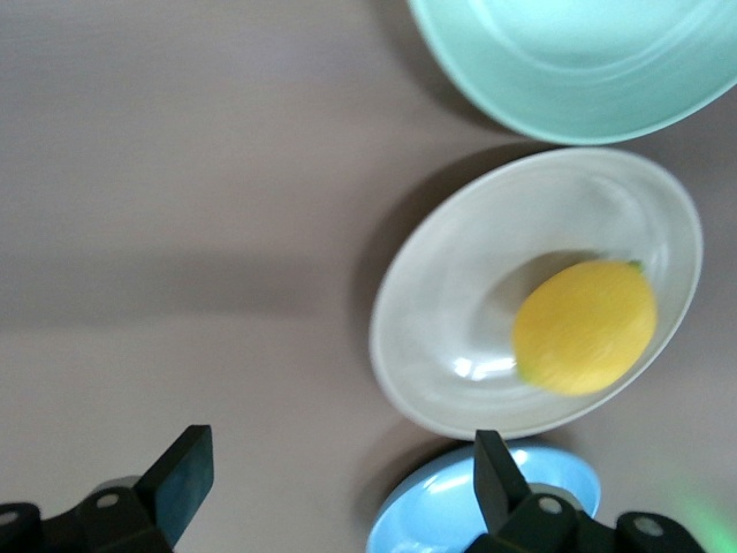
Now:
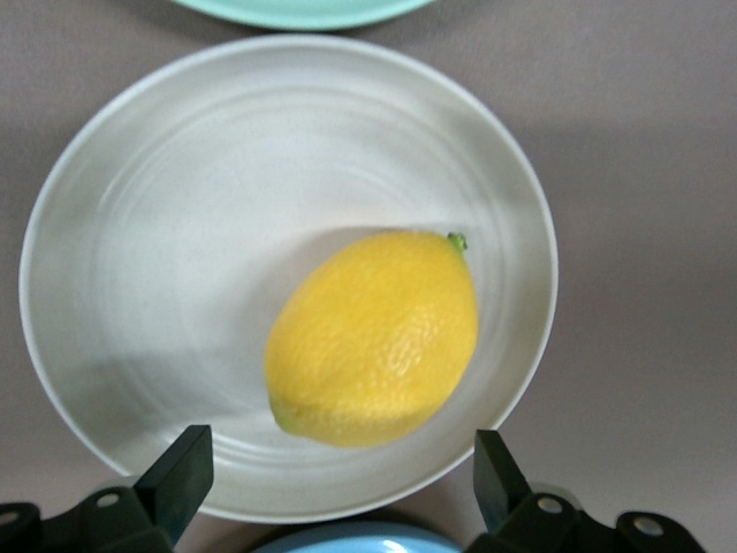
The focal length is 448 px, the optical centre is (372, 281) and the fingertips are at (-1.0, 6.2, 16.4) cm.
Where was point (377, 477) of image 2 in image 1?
[541, 411]
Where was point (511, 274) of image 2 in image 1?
[661, 283]
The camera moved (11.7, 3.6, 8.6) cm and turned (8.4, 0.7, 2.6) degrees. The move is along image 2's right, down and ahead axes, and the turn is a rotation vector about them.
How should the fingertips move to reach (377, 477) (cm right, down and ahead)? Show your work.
In image 1: (541, 411)
Lens distortion: small
Corrected for the turn = (541, 411) rotated by (-8.4, -0.7, -2.6) degrees = (551, 477)
Parallax in x = 551 - 377 = 174 px
Pixels from centre = 551 - 372 = 179 px
Depth = (focal length * move right - pixels from centre * move ahead) / parallax = (448 * 11.7 - 179 * 8.6) / 174 = (5241.6 - 1539.4) / 174 = 3702.2 / 174 = 21.3 cm
Right of the camera = (x - centre x) * depth / focal length = (377 - 372) * 21.3 / 448 = 0.2 cm
Down from the camera = (y - centre y) * depth / focal length = (477 - 281) * 21.3 / 448 = 9.3 cm
Offset = (right, down, depth) - fingertips = (0.2, 9.3, 21.3) - (-1.0, 6.2, 16.4) = (1.2, 3.1, 4.9) cm
Between the fingers? no
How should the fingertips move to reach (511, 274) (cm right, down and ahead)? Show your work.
In image 1: (661, 283)
Lens distortion: small
Corrected for the turn = (661, 283) rotated by (-8.4, -0.7, -2.6) degrees = (657, 336)
Parallax in x = 657 - 511 = 146 px
Pixels from centre = 657 - 372 = 285 px
Depth = (focal length * move right - pixels from centre * move ahead) / parallax = (448 * 11.7 - 285 * 8.6) / 146 = (5241.6 - 2451) / 146 = 2790.6 / 146 = 19.1 cm
Right of the camera = (x - centre x) * depth / focal length = (511 - 372) * 19.1 / 448 = 5.9 cm
Down from the camera = (y - centre y) * depth / focal length = (274 - 281) * 19.1 / 448 = -0.3 cm
Offset = (right, down, depth) - fingertips = (5.9, -0.3, 19.1) - (-1.0, 6.2, 16.4) = (6.9, -6.5, 2.7) cm
Between the fingers? no
